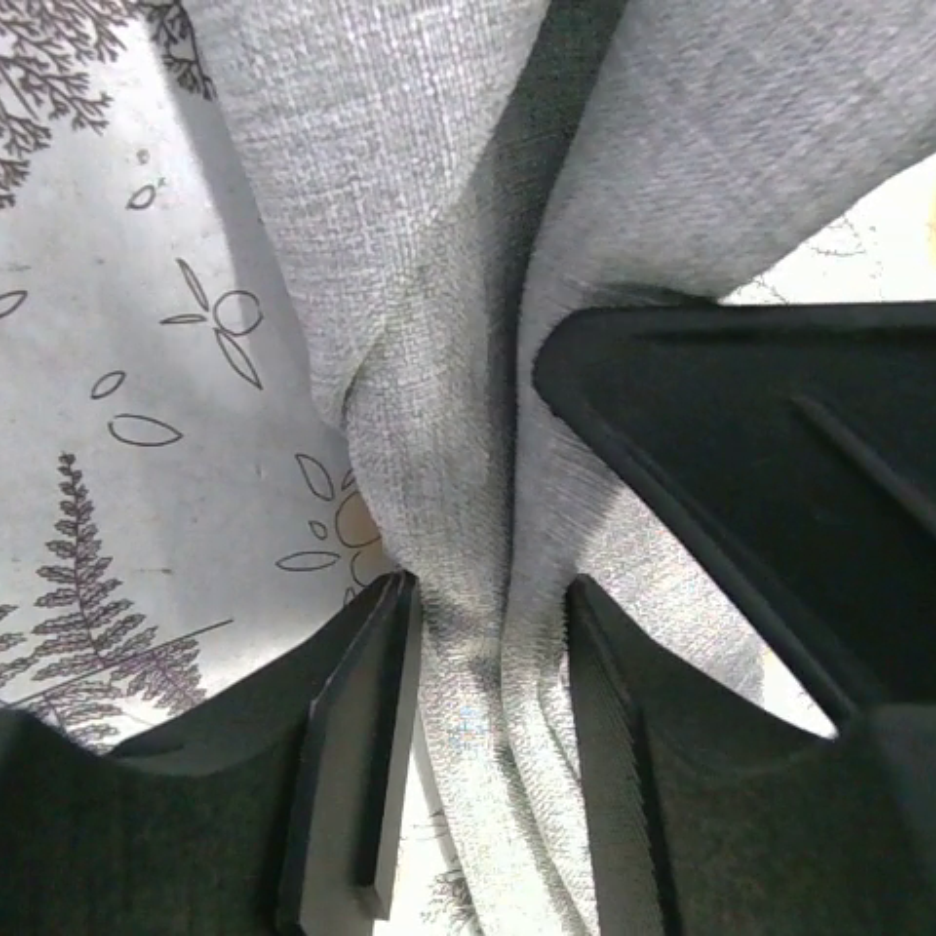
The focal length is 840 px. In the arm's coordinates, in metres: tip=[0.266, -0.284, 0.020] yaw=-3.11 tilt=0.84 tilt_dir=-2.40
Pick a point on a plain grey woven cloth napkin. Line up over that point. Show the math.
Plain grey woven cloth napkin: at (402, 106)
Where the gripper would land: (483, 582)
Error right in the picture ≈ -0.024 m
Error up in the picture ≈ 0.077 m
Picture right, in the arm's axes = (cos(yaw), sin(yaw)) = (cos(-3.11), sin(-3.11)) = (-1.000, -0.032)
Picture up, in the arm's axes = (-sin(yaw), cos(yaw)) = (0.032, -1.000)
Move = error right · picture right + error up · picture up = -0.024 · (-1.000, -0.032) + 0.077 · (0.032, -1.000) = (0.026, -0.076) m
New position = tip + move = (0.266, -0.284) + (0.026, -0.076) = (0.292, -0.360) m
Distance to move = √(0.026² + (-0.076)²) = 0.080 m
Lined up to begin with (within 0.02 m)? 0.080 ≥ 0.02, so no
